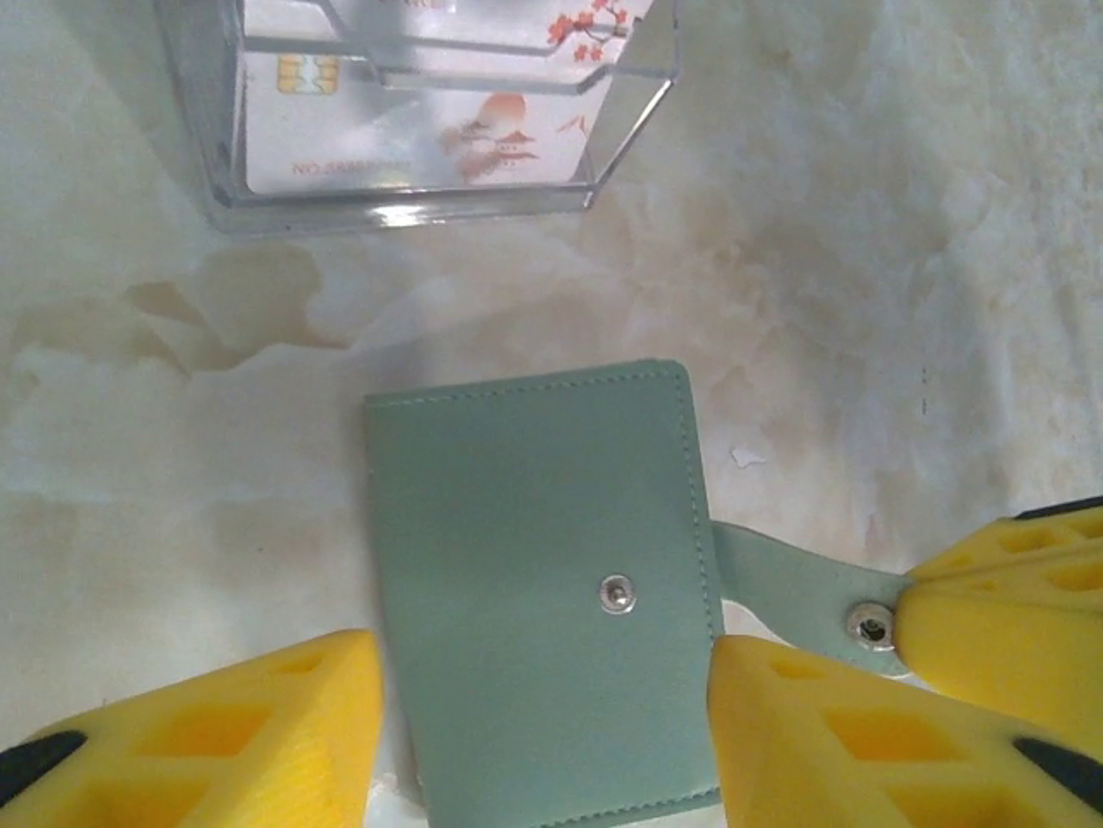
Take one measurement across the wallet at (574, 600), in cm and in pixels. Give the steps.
Actual size ≈ 7.7 cm
Edge pixels: (384, 625), (717, 582)
Apparent size = √((717 - 384)² + (625 - 582)²) = 336 px
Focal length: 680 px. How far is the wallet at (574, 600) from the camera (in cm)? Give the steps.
Depth = focal length × actual size / apparent size = 680 × 7.7 / 336 = 15.6 cm
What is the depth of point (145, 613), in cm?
13.6
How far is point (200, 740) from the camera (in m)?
0.072
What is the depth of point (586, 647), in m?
0.154
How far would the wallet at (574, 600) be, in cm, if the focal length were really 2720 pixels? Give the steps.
Depth = focal length × actual size / apparent size = 2720 × 7.7 / 336 = 62.3 cm
